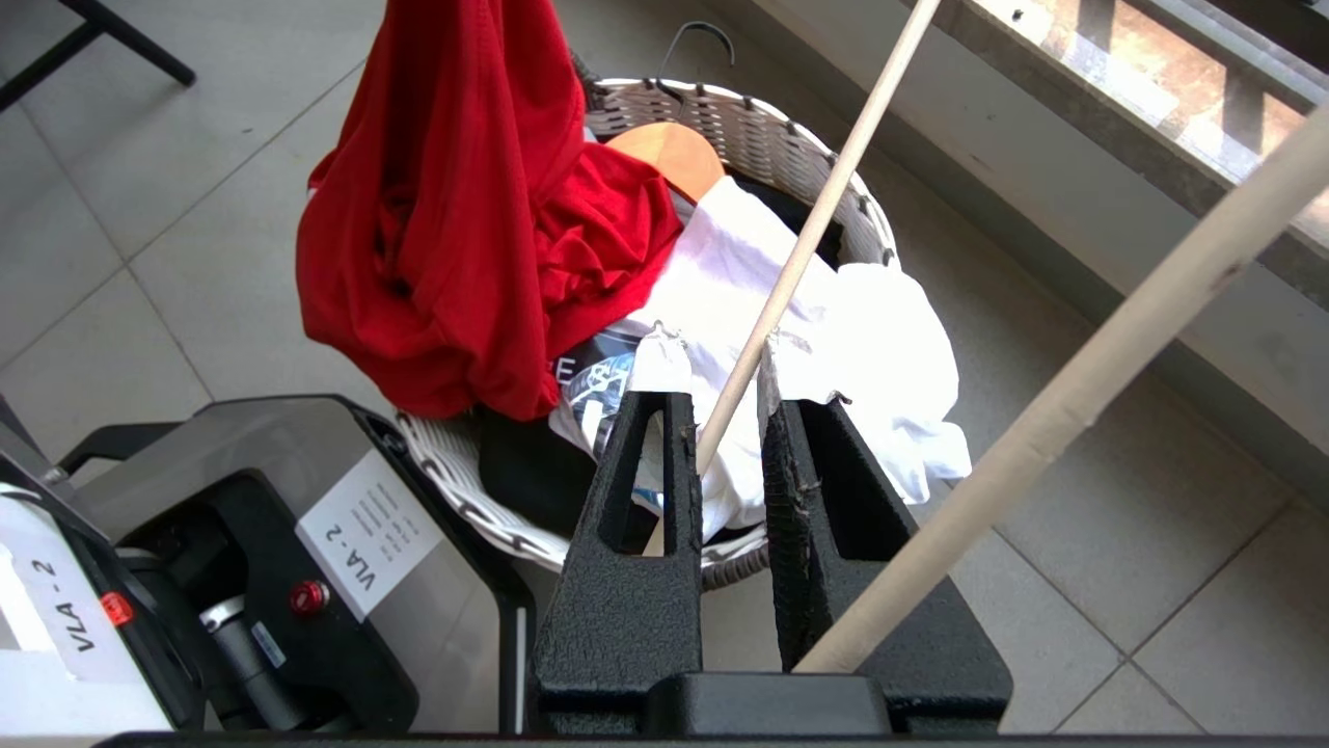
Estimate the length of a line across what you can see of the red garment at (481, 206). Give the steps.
True size ≈ 19.7 cm
Endpoints: (339, 144), (653, 283)
Apparent size = √((653 - 339)² + (283 - 144)²) = 343 px
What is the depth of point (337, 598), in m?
0.53
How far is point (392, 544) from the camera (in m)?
0.53
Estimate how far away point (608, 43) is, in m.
0.90
